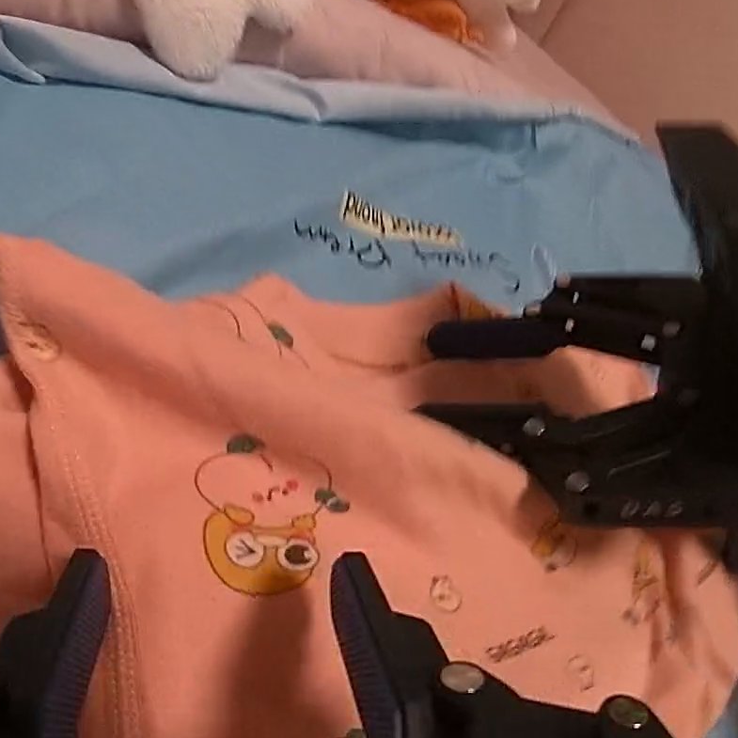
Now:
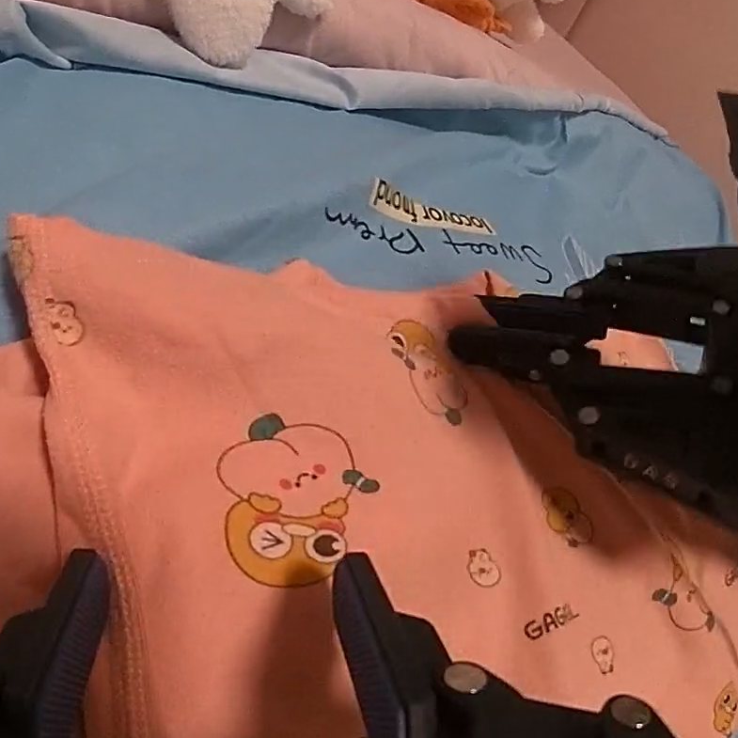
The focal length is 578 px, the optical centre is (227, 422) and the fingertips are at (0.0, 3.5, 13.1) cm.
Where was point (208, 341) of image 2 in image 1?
[182, 358]
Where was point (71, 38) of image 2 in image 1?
[46, 53]
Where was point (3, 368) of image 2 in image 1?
out of view
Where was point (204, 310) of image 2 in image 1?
[178, 327]
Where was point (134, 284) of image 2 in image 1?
[105, 307]
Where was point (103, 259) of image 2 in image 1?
[79, 280]
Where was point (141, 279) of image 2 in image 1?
[111, 302]
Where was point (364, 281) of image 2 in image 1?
[333, 295]
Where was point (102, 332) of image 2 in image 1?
[78, 350]
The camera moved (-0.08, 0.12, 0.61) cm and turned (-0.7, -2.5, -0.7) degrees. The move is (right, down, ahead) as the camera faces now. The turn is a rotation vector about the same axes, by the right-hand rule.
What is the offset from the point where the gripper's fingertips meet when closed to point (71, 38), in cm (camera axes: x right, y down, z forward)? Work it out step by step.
In image 1: (46, 53)
Lens distortion: too large to triangulate
Estimated depth ~ 23.0 cm
Right of the camera ~ -7.6 cm
Down from the camera ~ -18.9 cm
From the fingertips = (right, down, depth) - fingertips = (-7.6, -18.9, 23.0) - (0.0, 3.5, 13.1) = (-7.6, -22.4, 9.9) cm
Is that point where the fingertips would close? no
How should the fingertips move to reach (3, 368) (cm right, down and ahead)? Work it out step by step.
In image 1: out of view, so can't triangulate
Estimated depth ~ 13.4 cm
Right of the camera ~ -5.5 cm
Down from the camera ~ -1.3 cm
From the fingertips = (right, down, depth) - fingertips = (-5.5, -1.3, 13.4) - (0.0, 3.5, 13.1) = (-5.5, -4.8, 0.3) cm
Is that point where the fingertips would close? no
